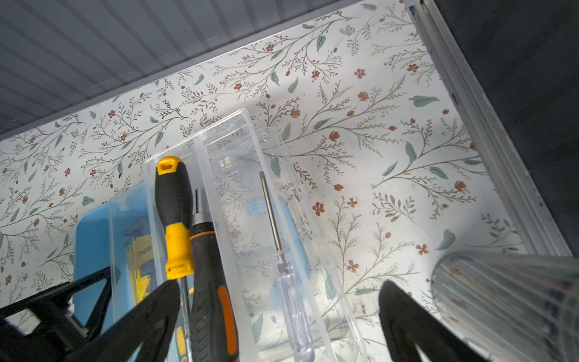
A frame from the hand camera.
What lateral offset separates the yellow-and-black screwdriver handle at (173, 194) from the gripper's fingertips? left by 3.8 in
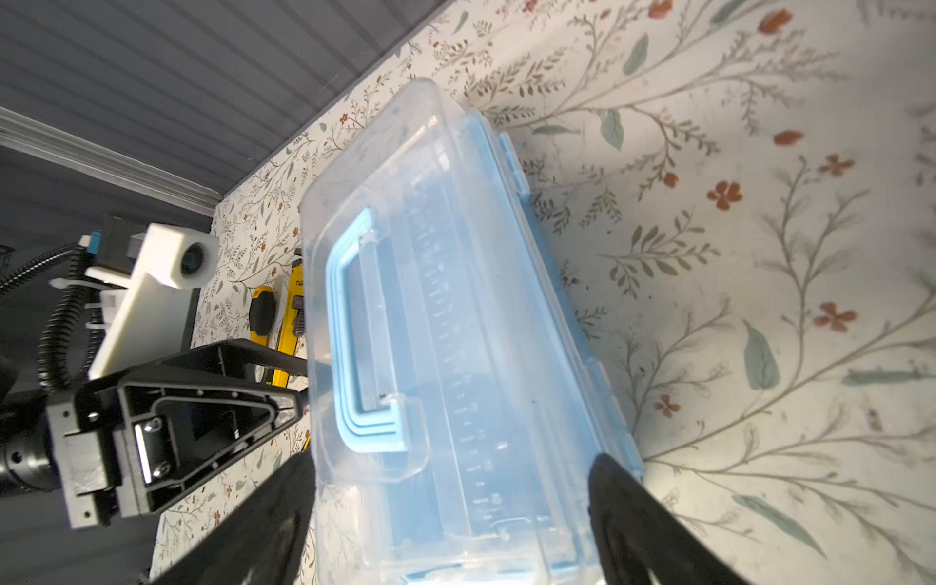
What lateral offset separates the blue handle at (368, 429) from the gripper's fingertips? left by 1.7 in
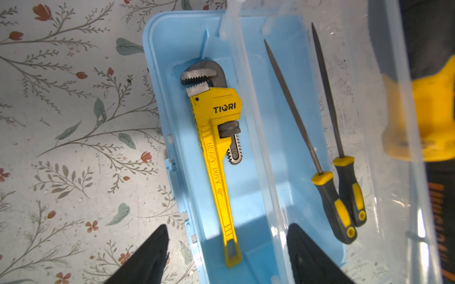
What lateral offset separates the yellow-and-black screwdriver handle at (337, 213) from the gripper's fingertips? right by 3.9 in
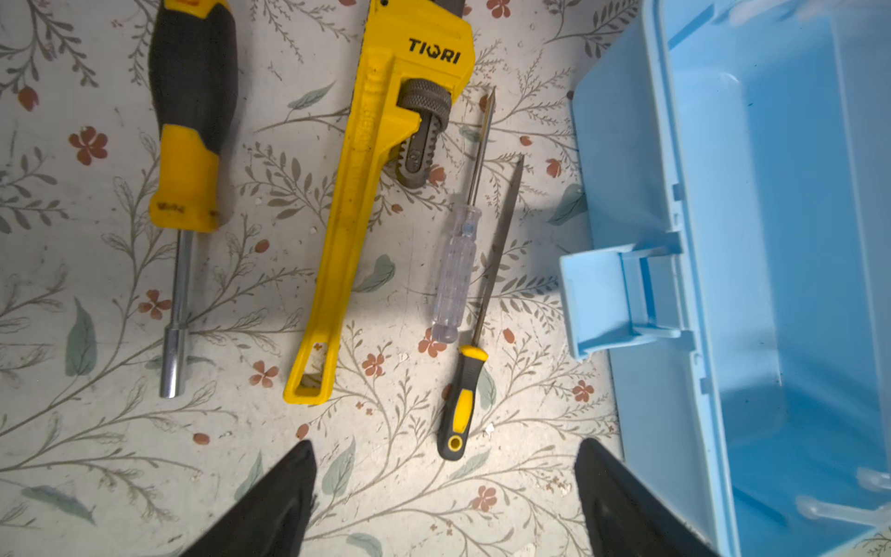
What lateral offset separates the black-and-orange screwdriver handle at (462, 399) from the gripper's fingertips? right by 0.4 in
